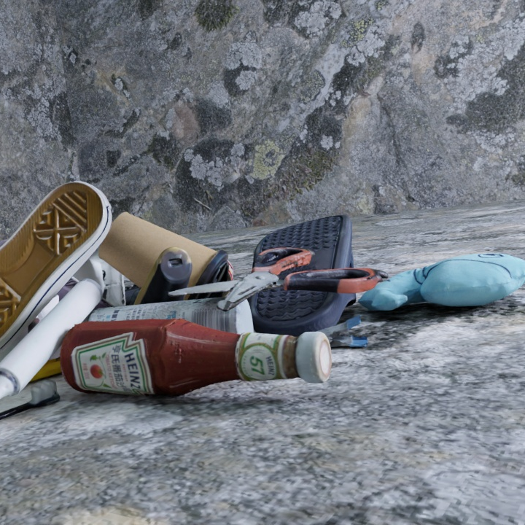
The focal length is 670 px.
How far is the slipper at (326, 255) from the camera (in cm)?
72.2
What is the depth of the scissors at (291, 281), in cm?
59.2
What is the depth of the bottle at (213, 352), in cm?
49.2
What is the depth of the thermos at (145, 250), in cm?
74.2
